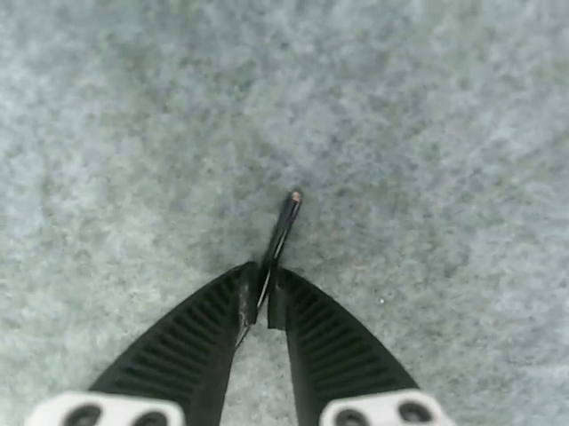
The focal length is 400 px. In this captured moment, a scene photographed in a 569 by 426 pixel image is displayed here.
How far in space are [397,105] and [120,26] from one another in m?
0.075

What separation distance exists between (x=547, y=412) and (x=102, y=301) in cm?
16.1

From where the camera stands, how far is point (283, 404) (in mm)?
149

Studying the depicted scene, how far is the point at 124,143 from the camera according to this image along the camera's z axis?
0.387 feet

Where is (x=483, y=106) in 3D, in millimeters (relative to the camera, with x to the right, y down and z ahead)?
(53, -27, 107)

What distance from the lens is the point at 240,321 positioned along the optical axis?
0.378 ft

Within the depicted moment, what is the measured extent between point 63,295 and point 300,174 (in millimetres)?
93

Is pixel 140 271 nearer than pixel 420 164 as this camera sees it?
No

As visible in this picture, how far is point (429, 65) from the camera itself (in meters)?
0.104

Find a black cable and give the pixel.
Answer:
(283, 222)

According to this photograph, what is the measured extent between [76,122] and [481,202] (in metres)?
0.118

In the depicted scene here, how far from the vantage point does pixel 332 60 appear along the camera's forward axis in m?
0.106

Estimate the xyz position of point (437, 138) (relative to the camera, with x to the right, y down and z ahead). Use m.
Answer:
(0.043, -0.019, 0.111)

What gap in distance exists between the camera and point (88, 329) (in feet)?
0.477

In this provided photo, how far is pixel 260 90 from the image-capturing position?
0.110m

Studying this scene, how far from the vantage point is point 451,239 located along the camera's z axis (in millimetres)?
121
